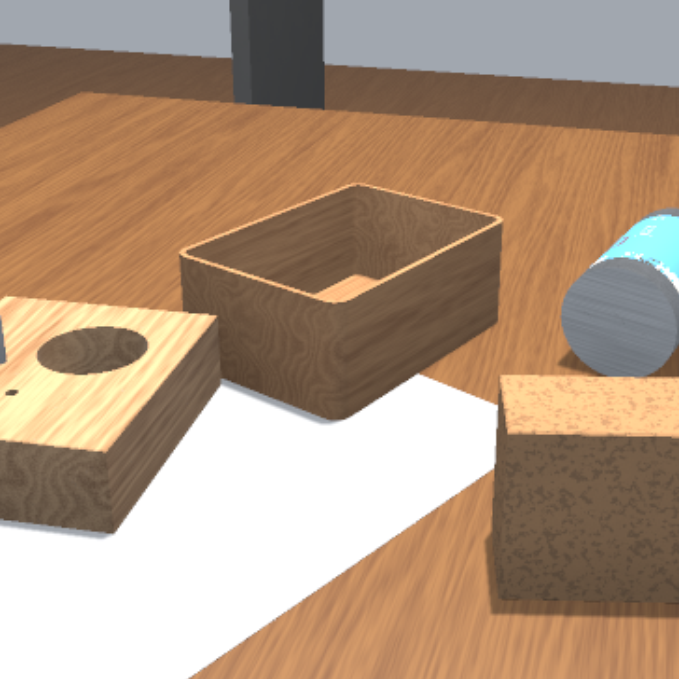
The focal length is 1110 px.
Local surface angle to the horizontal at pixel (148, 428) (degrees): 90 deg
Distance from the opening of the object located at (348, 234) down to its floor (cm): 5.6 cm
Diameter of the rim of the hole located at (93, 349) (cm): 4.8 cm
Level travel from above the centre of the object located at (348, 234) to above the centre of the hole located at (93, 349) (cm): 14.0 cm
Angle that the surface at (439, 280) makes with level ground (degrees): 90 deg
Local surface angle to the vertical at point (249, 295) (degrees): 0 deg
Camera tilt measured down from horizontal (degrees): 26 deg
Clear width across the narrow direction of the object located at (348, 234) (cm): 9.7 cm
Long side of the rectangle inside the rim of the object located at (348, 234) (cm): 13.8 cm
